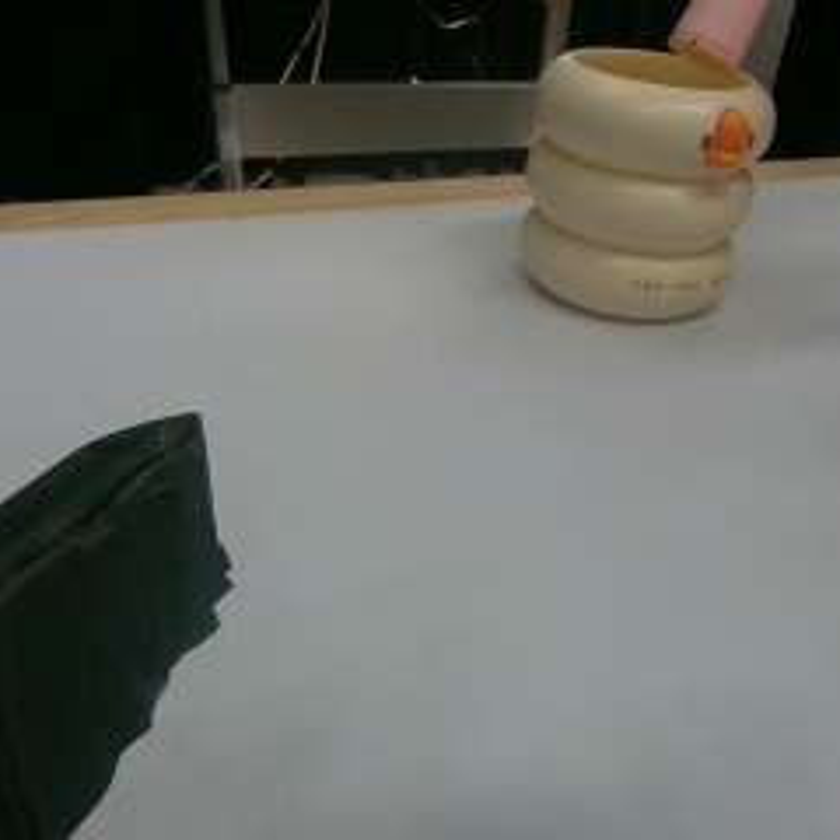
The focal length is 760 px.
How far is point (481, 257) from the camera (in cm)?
38.8
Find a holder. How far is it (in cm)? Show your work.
Pixel: (645, 183)
Edges: (530, 161), (752, 190)
Span in the image = sqrt((752 - 530)**2 + (190 - 161)**2) = 224 px
Actual span ~ 9.6 cm
Distance = focal length * actual span / span in the image = 760 * 9.6 / 224 = 32.6 cm
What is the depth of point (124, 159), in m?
1.611
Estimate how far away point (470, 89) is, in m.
1.802
